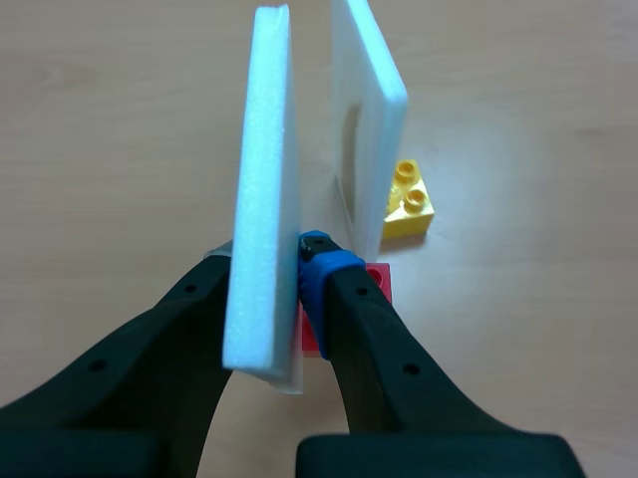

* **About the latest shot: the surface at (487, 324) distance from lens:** 7.4 inches
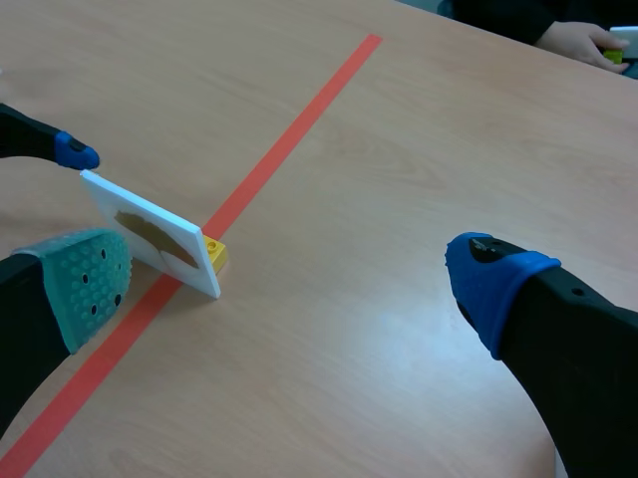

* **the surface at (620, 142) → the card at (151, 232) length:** 19.4 inches
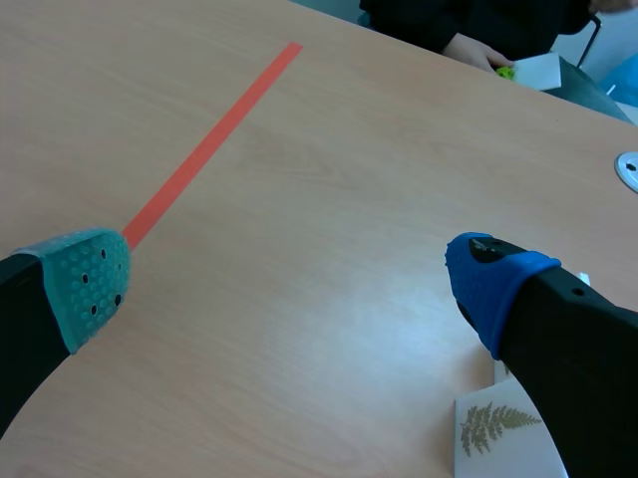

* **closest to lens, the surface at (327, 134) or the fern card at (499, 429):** the fern card at (499, 429)
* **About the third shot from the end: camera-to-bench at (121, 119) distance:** 9.9 inches
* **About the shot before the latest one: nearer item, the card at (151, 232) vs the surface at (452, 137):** the card at (151, 232)
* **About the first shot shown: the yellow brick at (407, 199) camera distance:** 7.2 inches
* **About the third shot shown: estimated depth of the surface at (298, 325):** 13.0 inches
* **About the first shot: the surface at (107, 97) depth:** 10.2 inches
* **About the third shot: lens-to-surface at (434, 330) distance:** 13.5 inches
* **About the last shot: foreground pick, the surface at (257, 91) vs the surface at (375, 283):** the surface at (375, 283)
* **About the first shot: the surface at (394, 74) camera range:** 3.7 inches
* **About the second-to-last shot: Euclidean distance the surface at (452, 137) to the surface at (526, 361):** 14.8 inches
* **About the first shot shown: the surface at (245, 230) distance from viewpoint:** 3.0 inches
